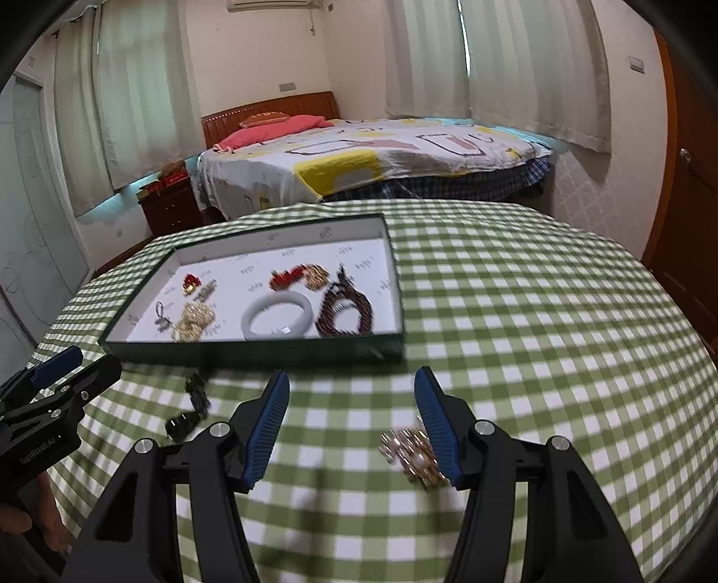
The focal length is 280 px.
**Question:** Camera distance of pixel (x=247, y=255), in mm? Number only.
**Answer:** 365

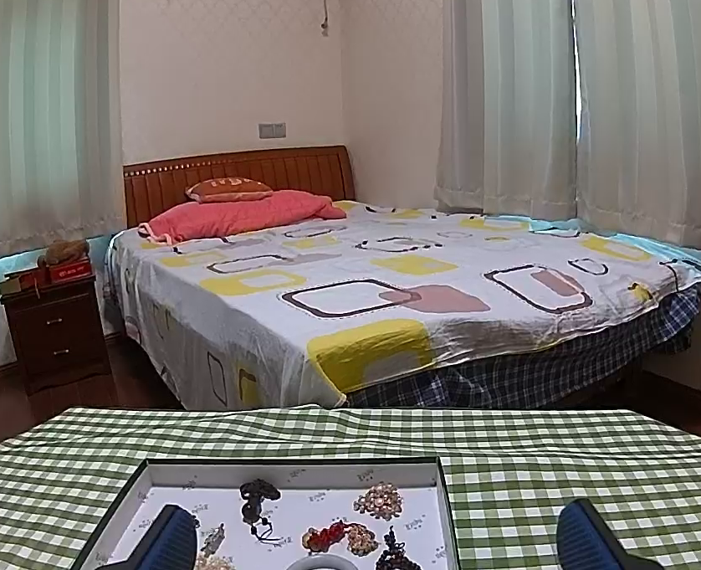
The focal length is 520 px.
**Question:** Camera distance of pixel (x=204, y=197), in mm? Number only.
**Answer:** 2377

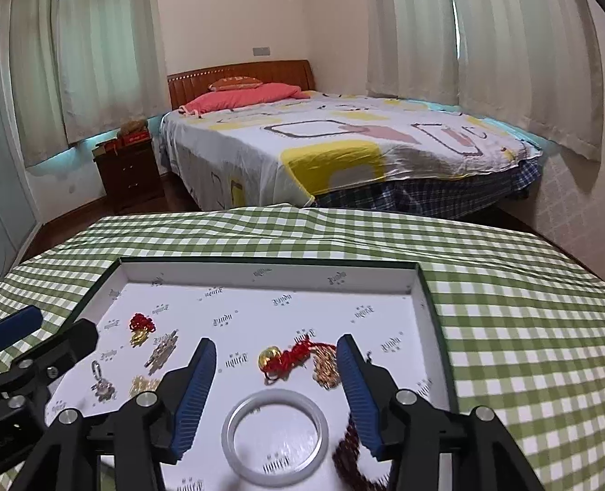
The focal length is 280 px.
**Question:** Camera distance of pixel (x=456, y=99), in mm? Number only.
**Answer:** 1355

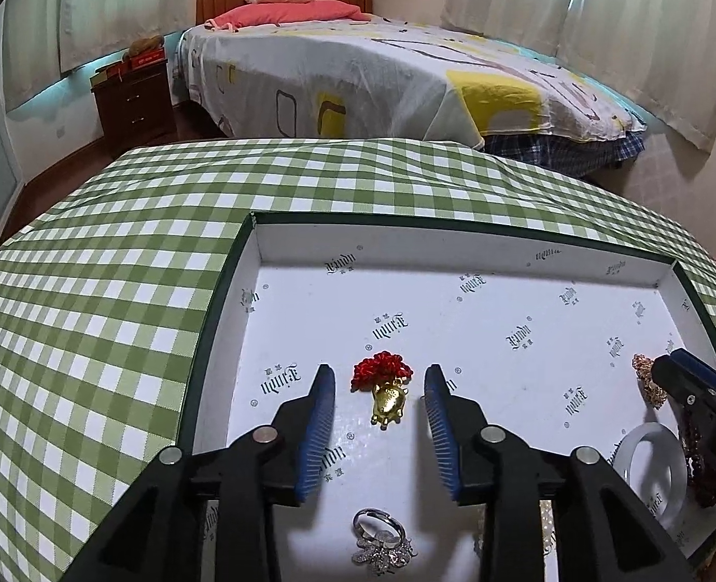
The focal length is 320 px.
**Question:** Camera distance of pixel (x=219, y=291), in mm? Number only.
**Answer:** 128

